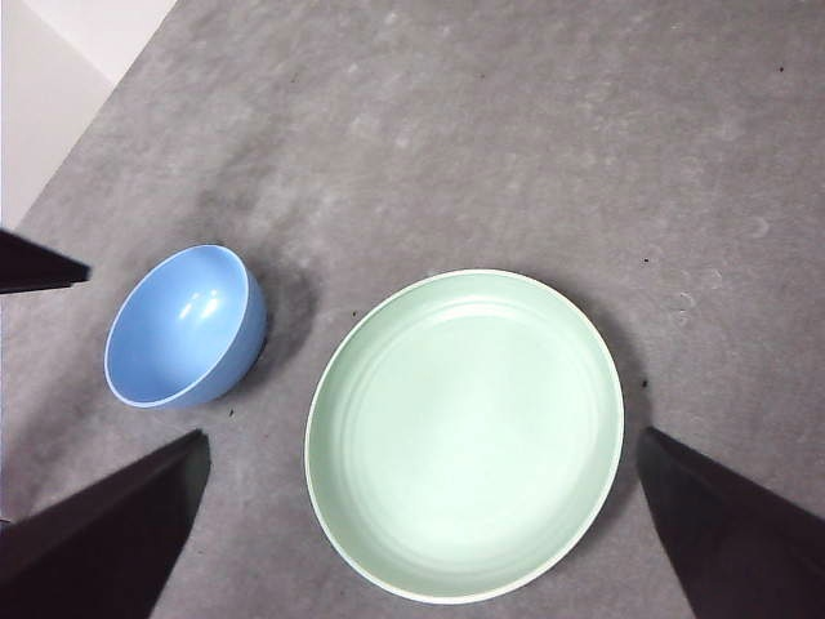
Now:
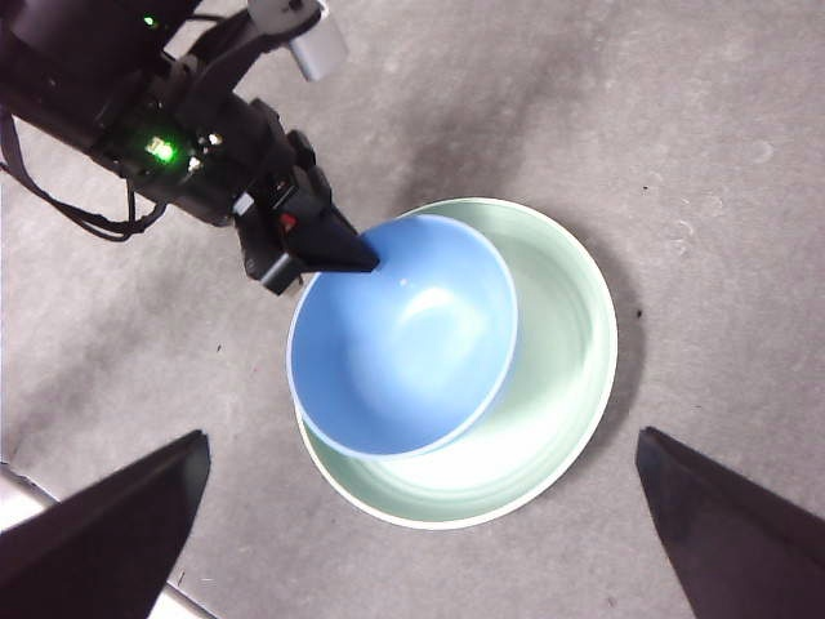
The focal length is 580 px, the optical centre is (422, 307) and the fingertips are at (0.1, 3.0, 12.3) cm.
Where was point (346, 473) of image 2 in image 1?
[355, 544]
